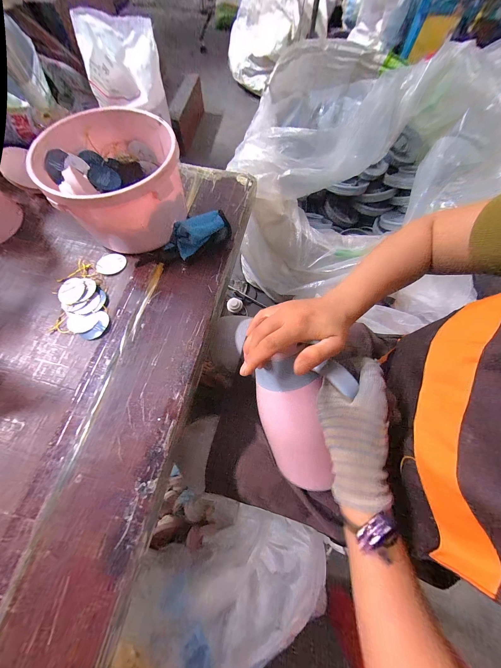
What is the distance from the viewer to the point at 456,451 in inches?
6.60

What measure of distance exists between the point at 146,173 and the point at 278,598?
1069 millimetres

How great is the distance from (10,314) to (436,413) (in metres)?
0.637

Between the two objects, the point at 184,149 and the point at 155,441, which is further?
the point at 184,149

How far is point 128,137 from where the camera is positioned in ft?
1.372

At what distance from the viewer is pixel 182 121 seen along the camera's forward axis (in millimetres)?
1640

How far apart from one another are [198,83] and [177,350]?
2059mm

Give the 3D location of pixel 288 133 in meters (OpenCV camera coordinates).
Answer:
(0.088, -0.467, 0.509)

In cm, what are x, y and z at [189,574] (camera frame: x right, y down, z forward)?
(-14.7, 58.3, 53.1)

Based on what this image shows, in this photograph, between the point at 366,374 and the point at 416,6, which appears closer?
the point at 366,374

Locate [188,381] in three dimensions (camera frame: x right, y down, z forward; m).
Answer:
(-0.100, 0.076, 0.349)

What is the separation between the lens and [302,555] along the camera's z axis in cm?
61.1

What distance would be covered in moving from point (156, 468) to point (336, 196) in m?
0.853

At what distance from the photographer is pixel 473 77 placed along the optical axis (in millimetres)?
530

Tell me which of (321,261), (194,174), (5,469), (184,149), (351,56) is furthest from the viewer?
(184,149)

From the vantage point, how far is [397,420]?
0.234 m

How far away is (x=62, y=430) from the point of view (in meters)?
0.320

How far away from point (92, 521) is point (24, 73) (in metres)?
2.311

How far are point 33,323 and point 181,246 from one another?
0.949 feet

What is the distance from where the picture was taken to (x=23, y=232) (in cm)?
45.6

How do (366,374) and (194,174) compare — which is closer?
(366,374)

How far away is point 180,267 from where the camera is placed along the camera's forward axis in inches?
16.51

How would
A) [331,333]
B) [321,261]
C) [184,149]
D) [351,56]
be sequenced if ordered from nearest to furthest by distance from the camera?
[331,333] < [321,261] < [351,56] < [184,149]
